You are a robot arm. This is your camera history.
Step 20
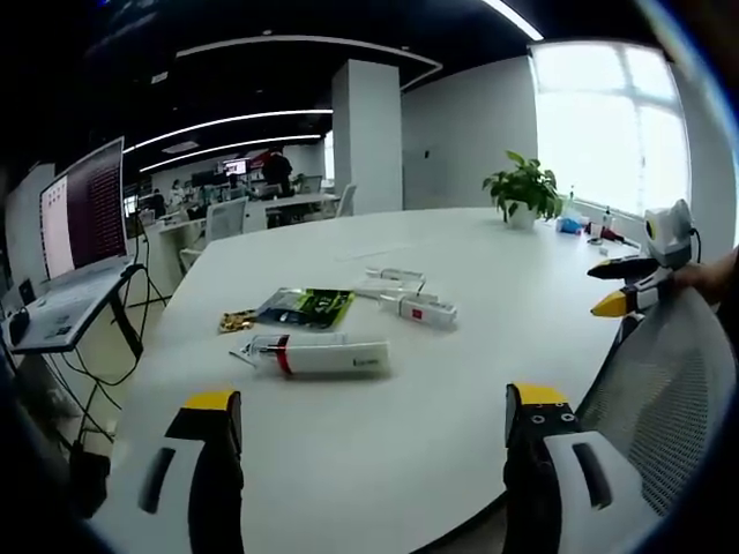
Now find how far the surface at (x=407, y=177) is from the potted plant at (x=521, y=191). 3.290m
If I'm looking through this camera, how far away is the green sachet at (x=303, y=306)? 0.408m
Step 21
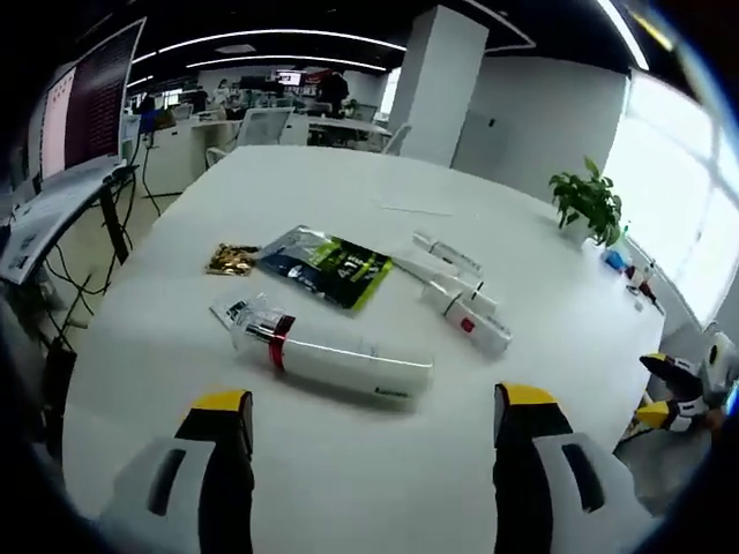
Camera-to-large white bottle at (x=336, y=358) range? 0.174m
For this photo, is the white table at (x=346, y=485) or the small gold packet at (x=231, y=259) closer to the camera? the white table
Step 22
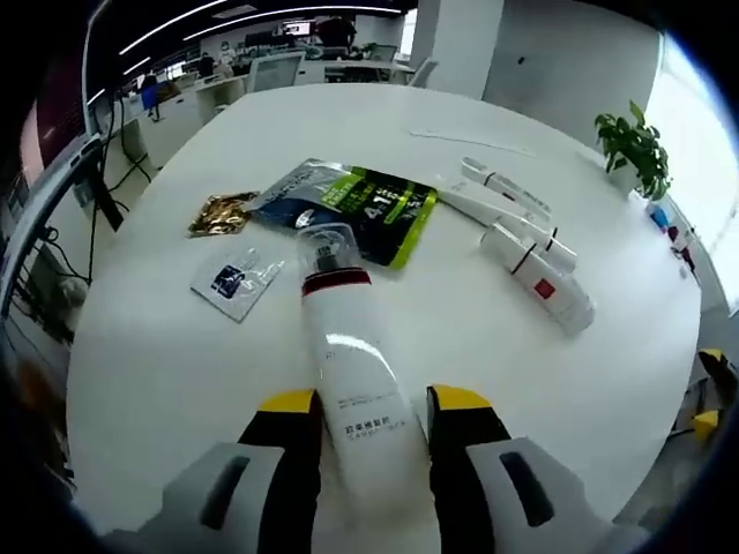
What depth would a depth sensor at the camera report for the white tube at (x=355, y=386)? 0.090m
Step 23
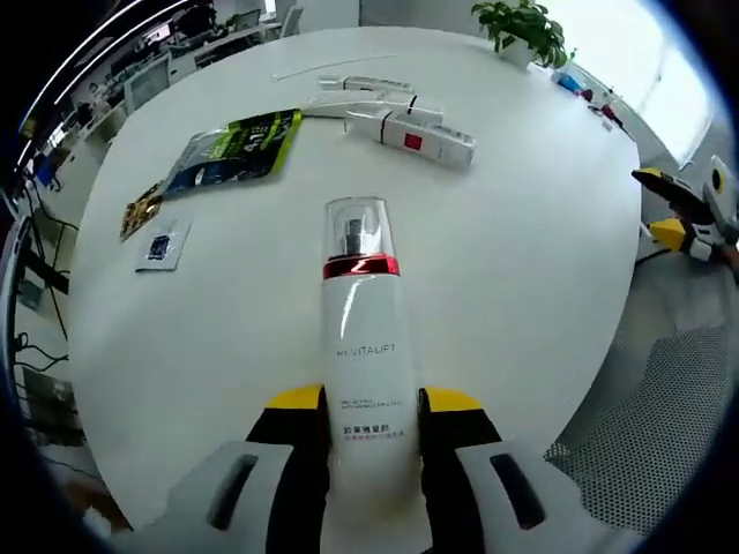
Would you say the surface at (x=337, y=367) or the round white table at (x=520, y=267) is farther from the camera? the round white table at (x=520, y=267)
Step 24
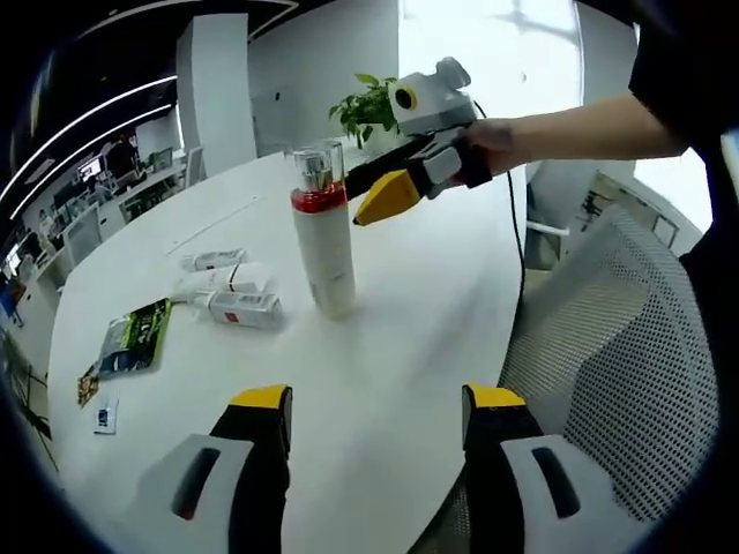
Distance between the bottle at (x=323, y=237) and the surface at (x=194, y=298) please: 0.215m
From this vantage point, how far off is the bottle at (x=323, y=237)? 0.188m
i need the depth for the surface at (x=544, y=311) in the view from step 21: 0.339m
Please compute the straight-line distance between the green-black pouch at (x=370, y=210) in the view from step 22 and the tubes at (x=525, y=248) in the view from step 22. 0.138m
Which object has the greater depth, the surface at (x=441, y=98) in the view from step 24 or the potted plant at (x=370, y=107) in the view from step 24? the potted plant at (x=370, y=107) in the view from step 24
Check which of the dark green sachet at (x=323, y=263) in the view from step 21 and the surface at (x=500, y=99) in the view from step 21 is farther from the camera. the surface at (x=500, y=99) in the view from step 21
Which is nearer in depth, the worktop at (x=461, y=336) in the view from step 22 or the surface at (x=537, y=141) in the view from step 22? the worktop at (x=461, y=336) in the view from step 22
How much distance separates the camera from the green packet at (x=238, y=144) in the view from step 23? 0.203m
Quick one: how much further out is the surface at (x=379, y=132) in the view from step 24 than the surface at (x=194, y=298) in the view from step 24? 0.591m
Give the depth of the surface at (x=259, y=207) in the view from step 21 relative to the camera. 0.403m
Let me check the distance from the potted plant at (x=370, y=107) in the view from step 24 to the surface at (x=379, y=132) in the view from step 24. 0.117m
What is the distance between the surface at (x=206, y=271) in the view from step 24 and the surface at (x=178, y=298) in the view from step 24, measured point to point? 0.059m
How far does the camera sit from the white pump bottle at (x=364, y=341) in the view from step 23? 0.097m
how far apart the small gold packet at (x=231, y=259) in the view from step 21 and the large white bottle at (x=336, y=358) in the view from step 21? 0.208m
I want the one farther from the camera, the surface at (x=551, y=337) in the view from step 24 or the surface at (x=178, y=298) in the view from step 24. the surface at (x=178, y=298) in the view from step 24
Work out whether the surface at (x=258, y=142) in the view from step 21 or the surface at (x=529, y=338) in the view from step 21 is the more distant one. the surface at (x=258, y=142) in the view from step 21
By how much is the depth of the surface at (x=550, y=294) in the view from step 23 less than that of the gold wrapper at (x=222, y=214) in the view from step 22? 0.049m
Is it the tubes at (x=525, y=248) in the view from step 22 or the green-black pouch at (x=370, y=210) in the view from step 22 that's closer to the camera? the tubes
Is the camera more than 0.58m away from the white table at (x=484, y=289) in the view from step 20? no
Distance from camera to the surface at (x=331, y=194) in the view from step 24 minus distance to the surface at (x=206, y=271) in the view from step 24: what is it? -0.102m
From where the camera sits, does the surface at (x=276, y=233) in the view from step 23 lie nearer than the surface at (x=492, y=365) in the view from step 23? no
